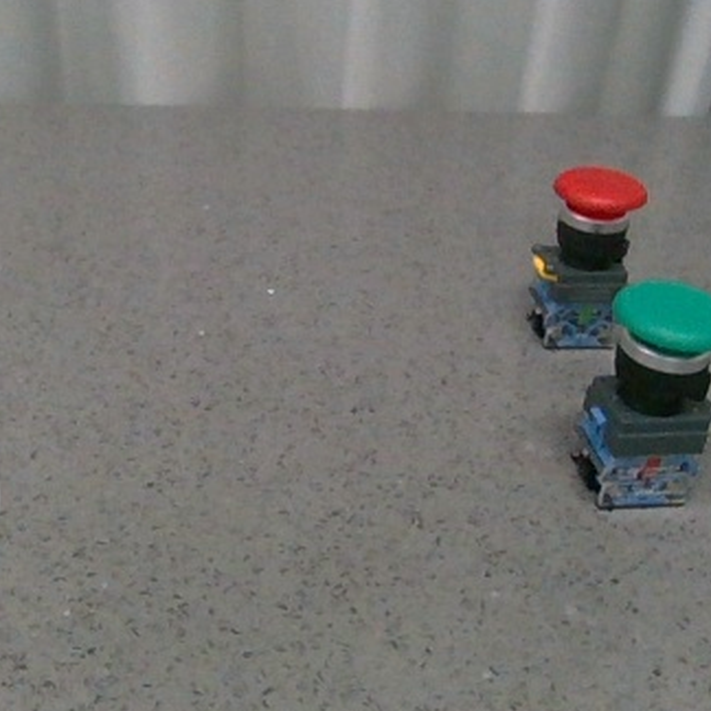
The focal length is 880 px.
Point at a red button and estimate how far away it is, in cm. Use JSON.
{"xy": [604, 194], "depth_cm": 36.1}
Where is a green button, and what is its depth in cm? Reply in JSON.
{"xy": [679, 319], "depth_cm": 27.6}
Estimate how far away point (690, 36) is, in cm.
66.9
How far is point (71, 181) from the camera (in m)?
0.563
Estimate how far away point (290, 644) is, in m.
0.255
